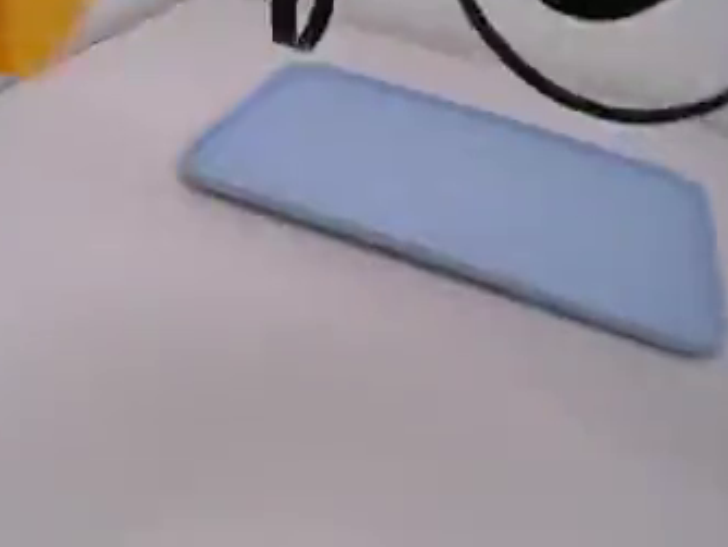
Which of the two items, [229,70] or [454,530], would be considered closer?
[454,530]

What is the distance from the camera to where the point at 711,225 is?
0.70 metres

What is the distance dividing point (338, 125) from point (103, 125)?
7.50 inches

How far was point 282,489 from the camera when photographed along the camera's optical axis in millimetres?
380

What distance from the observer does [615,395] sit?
496mm

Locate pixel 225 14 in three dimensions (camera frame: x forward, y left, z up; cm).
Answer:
(89.0, 14.7, 27.5)

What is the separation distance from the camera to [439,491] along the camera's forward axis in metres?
0.40

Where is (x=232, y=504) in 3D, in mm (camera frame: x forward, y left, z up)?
(366, 57, -99)

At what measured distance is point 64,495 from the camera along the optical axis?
350 mm

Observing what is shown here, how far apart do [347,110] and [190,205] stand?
22.2 centimetres

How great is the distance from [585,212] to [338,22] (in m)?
0.41

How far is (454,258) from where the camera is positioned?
56.2 cm

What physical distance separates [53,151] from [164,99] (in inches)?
5.20

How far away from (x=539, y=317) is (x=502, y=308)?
0.96 inches

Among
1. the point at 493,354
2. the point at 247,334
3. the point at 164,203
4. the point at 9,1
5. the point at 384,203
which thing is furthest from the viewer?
the point at 384,203

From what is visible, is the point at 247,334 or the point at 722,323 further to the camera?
the point at 722,323

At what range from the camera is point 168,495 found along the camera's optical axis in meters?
0.36

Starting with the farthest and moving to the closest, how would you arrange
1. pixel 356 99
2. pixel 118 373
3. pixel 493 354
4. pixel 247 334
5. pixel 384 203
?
pixel 356 99, pixel 384 203, pixel 493 354, pixel 247 334, pixel 118 373

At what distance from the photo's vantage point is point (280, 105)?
711mm

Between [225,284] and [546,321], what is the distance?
20.1 centimetres

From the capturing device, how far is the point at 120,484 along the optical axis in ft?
1.18

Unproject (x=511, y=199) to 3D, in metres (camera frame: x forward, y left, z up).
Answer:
(0.658, -0.112, 0.057)
